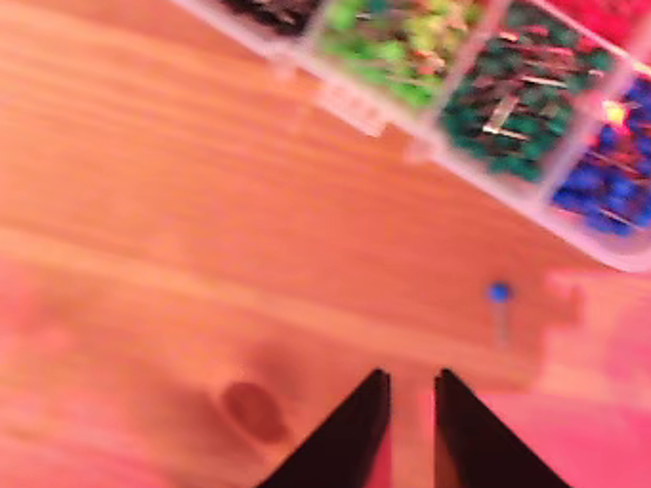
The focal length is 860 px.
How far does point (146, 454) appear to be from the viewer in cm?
19.8

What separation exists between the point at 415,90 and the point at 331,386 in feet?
0.223

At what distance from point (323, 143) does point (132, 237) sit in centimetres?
4.5

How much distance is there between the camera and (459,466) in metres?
0.101

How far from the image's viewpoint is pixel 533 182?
15.5cm

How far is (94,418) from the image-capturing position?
197mm

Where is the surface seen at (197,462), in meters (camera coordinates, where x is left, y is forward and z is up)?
(0.028, 0.197, -0.048)

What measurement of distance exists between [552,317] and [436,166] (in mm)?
40

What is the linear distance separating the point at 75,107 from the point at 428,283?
7.9cm

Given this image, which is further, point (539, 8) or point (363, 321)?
point (363, 321)

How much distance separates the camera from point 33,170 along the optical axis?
0.181 m

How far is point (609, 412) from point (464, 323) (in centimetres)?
3.7

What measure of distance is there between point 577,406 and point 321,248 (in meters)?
0.064

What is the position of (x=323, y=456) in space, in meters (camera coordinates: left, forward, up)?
(0.000, 0.102, -0.025)

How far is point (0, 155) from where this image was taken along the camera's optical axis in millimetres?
181

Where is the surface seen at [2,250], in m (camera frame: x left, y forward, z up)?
(0.067, 0.188, -0.001)

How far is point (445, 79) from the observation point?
6.06 inches

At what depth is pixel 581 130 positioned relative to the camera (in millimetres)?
149

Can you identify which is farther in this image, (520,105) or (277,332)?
(277,332)

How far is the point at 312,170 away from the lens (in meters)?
0.173

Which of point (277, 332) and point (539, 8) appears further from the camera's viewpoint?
point (277, 332)
